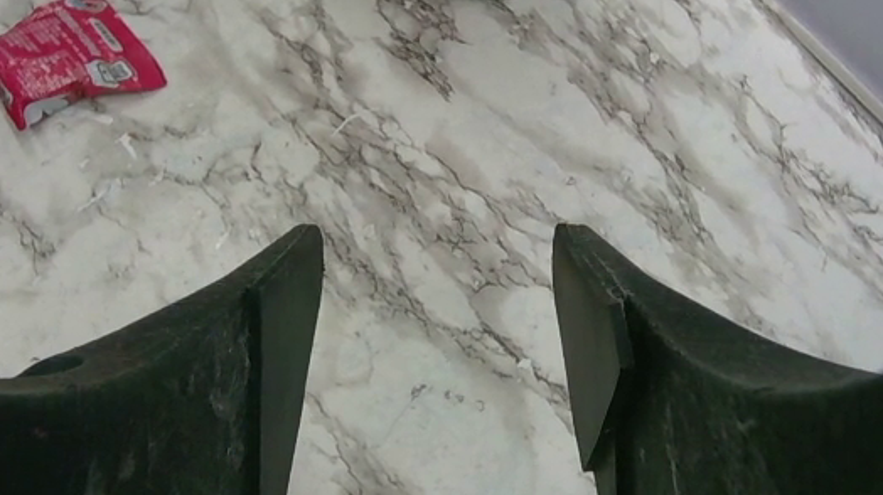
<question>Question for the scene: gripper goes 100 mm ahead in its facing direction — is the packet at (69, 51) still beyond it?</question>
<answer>Yes</answer>
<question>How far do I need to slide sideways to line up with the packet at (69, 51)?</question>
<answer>Probably 23 cm to the left.</answer>
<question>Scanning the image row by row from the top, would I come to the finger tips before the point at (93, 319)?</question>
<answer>Yes.</answer>
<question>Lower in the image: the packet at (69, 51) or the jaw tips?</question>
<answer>In the image, the jaw tips appear lower than the packet at (69, 51).</answer>
